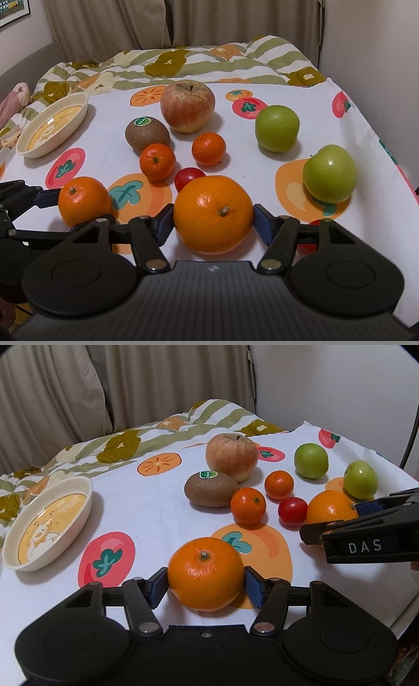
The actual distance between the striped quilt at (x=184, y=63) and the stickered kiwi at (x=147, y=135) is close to 0.759 m.
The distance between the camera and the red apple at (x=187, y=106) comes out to 0.216 m.
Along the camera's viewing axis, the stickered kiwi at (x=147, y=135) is 0.214 m out.
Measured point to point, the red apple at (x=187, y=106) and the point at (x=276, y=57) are 0.872 m apart.
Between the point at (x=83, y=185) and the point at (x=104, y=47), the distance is 1.626 m.
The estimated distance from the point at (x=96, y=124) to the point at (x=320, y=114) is 0.381 m.
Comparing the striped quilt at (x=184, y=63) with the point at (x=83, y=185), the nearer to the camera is the point at (x=83, y=185).
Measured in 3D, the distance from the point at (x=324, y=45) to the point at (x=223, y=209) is 1.384 m.
